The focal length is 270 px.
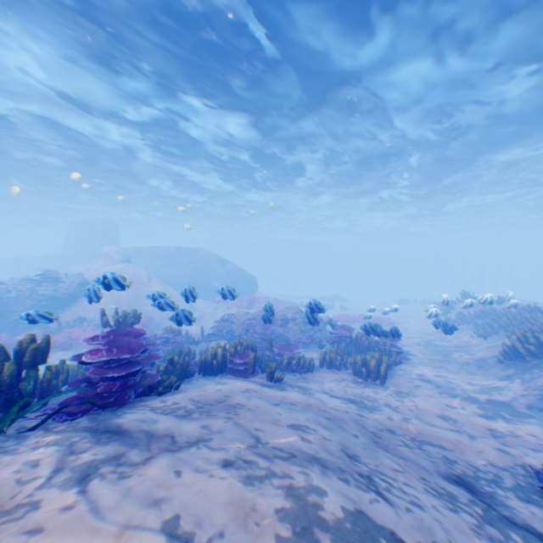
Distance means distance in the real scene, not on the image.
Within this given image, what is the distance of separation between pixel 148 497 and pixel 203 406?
2335 mm

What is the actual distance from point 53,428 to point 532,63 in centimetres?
1969

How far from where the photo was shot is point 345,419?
512cm

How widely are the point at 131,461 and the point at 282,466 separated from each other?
1.44 metres

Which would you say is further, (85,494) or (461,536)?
(461,536)

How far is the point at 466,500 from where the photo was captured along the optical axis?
3580mm

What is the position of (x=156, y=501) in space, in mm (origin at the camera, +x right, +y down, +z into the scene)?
(-865, 1733, 2043)

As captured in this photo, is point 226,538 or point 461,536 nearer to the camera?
point 226,538

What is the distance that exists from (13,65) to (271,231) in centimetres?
4454

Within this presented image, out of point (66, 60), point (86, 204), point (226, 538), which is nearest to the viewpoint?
point (226, 538)

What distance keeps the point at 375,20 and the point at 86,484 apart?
1438cm

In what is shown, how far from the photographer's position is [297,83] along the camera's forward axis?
13.2 m

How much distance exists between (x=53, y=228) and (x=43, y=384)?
2628 inches

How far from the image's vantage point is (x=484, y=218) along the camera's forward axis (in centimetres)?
4119

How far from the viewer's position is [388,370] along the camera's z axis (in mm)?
9773

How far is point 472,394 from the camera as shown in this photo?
7.78m

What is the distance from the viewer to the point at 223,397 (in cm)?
514

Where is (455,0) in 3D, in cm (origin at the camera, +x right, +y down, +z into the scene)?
(619, -914, 916)

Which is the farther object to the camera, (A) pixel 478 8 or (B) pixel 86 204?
(B) pixel 86 204

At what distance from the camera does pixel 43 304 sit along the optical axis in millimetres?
16016

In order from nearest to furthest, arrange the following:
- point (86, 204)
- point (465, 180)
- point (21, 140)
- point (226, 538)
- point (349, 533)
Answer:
point (226, 538) → point (349, 533) → point (21, 140) → point (465, 180) → point (86, 204)

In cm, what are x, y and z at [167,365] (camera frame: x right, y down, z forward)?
(-269, 243, 702)

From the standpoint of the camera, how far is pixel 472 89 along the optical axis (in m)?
13.4
